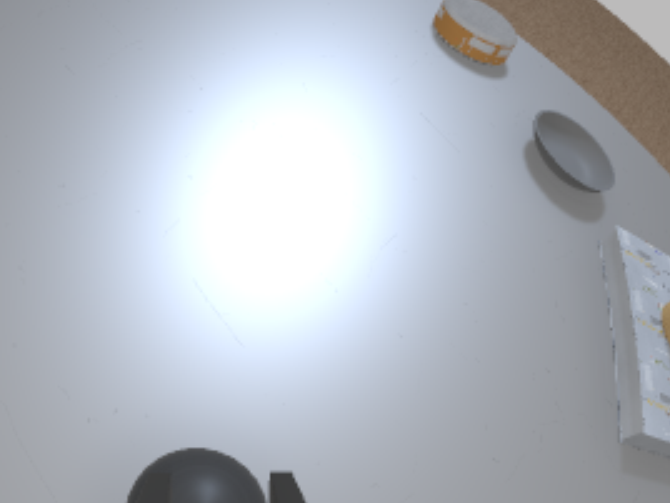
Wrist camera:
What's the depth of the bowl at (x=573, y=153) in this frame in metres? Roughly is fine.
The camera is 0.48 m from the bowl at (x=573, y=153).
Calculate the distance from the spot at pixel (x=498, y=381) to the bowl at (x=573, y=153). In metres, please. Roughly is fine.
About 0.27 m.
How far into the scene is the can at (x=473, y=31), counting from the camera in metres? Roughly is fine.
It's 0.49 m away.
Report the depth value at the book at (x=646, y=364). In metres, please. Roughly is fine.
Around 0.34 m.
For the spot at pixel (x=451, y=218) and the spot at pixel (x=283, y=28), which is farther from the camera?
the spot at pixel (x=283, y=28)
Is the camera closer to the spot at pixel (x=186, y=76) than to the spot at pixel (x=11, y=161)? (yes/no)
no
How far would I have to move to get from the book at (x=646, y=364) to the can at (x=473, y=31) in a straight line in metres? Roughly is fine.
It's about 0.33 m.
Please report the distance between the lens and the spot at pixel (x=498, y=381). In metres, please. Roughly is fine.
Roughly 0.31 m.
